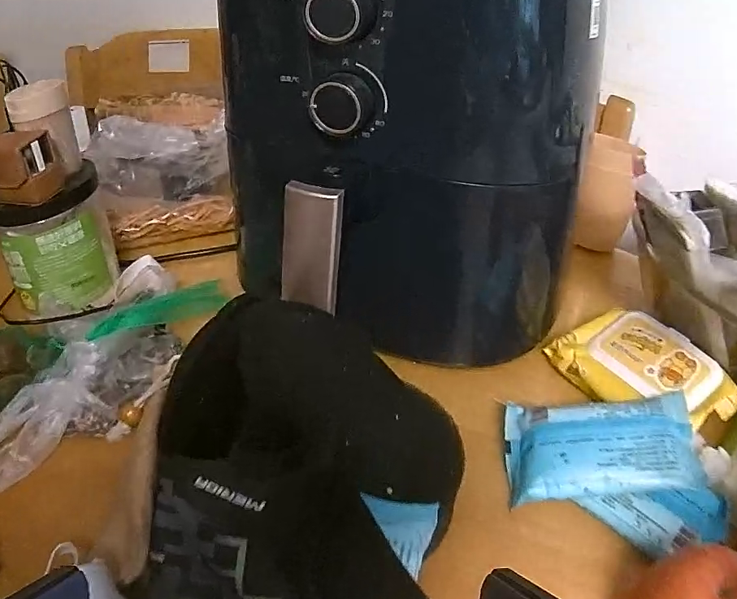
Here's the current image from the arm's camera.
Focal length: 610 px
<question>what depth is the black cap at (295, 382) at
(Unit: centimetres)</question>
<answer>26.9</answer>
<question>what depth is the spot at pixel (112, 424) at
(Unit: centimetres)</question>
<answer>36.2</answer>
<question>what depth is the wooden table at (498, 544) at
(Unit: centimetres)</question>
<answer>31.0</answer>
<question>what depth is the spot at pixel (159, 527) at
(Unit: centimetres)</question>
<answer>24.0</answer>
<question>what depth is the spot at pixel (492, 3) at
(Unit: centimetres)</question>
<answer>27.6</answer>
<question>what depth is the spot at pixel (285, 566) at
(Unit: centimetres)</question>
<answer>22.2</answer>
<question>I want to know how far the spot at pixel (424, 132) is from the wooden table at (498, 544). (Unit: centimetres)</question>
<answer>22.5</answer>
